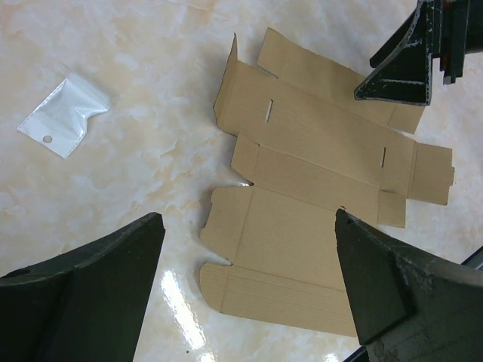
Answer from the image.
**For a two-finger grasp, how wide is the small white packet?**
About 2.0 inches

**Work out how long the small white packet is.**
About 2.9 inches

